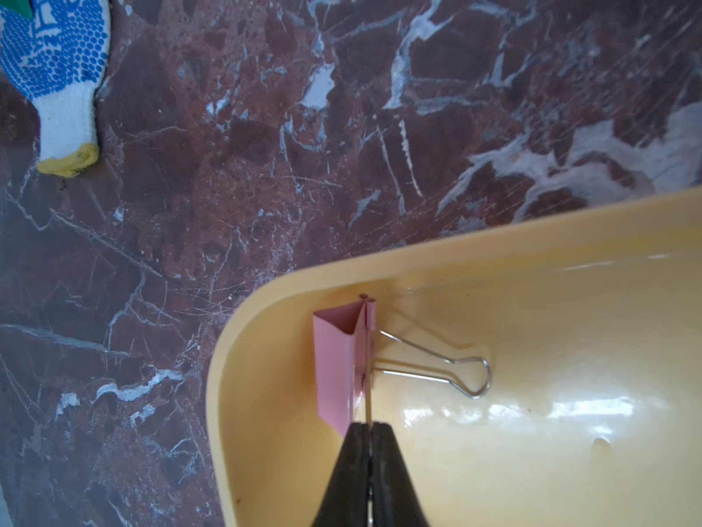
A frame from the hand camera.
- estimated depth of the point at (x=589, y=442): 10.6cm
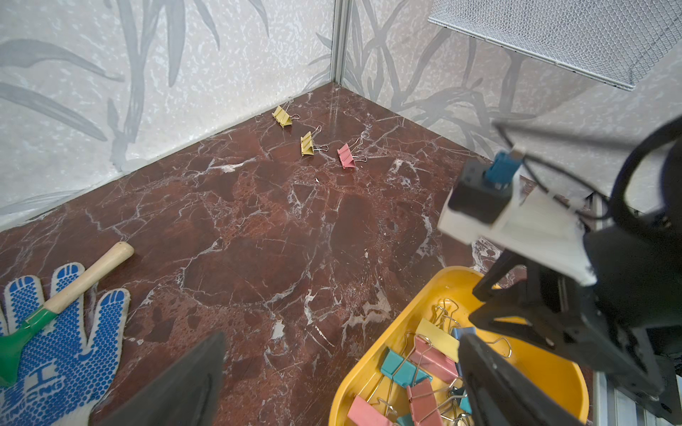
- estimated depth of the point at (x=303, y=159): 48.5cm
